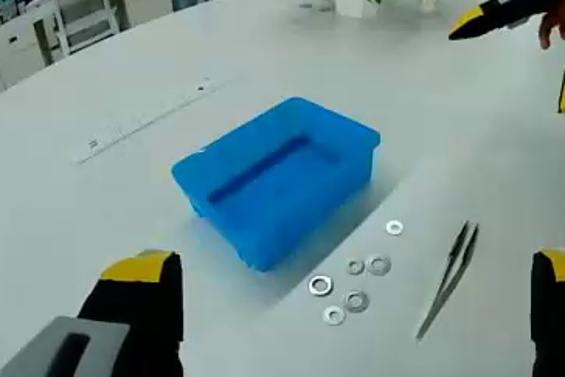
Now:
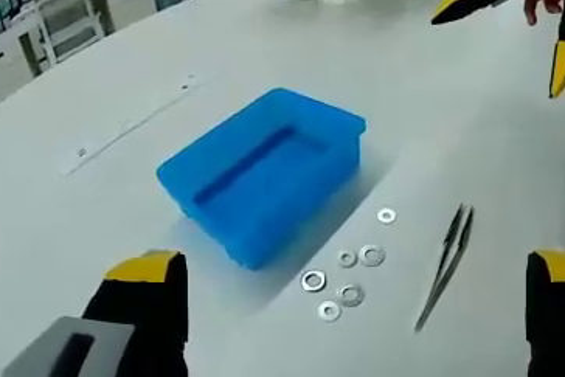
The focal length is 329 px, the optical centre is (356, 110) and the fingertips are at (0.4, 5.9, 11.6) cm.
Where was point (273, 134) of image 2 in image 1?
[289, 141]
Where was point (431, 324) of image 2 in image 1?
[432, 333]
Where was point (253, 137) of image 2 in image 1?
[269, 143]
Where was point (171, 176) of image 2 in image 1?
[185, 174]
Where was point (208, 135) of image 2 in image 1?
[225, 138]
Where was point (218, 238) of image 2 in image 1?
[229, 238]
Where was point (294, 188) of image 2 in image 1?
[308, 195]
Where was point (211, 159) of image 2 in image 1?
[226, 161]
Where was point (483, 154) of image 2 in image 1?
[491, 173]
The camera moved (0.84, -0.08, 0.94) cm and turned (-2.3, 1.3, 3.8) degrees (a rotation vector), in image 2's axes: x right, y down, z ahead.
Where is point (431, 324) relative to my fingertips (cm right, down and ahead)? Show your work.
Same point in image 1: (432, 333)
Lens distortion: too large to triangulate
Depth by eye ≈ 19.1 cm
Right of the camera ≈ 5.2 cm
Down from the camera ≈ 15.0 cm
From the fingertips = (right, down, depth) − fingertips = (5.2, 15.0, 19.1) − (0.4, 5.9, 11.6) = (4.8, 9.1, 7.5) cm
If I closed now, would that point be between the fingertips? no
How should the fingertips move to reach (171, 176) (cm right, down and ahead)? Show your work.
Same point in image 1: (185, 174)
Lens distortion: too large to triangulate
Depth by eye ≈ 26.3 cm
Right of the camera ≈ -17.0 cm
Down from the camera ≈ 6.0 cm
From the fingertips = (right, down, depth) − fingertips = (-17.0, 6.0, 26.3) − (0.4, 5.9, 11.6) = (-17.4, 0.1, 14.7) cm
If I closed now, would that point be between the fingertips? no
